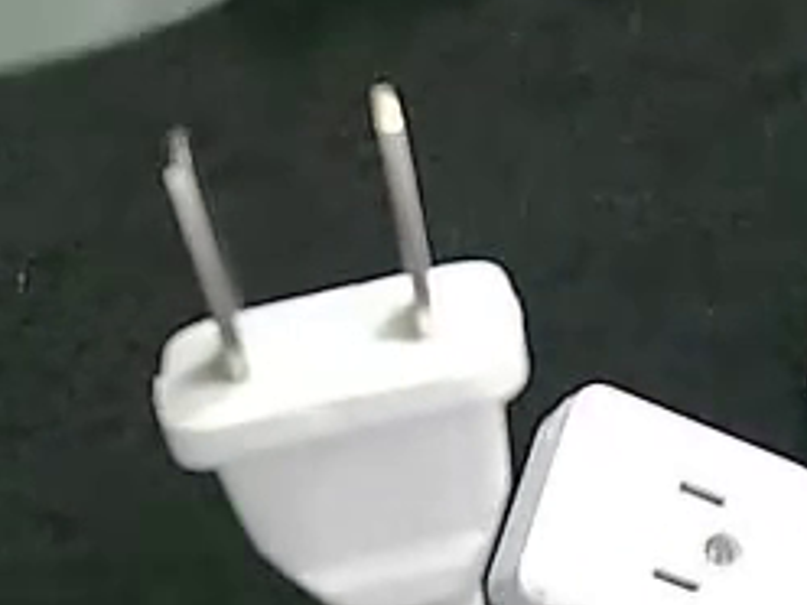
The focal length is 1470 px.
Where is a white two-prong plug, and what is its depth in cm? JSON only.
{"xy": [343, 411], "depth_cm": 10.4}
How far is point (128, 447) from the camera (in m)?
0.193
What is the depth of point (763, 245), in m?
0.216
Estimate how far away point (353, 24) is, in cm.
21.0
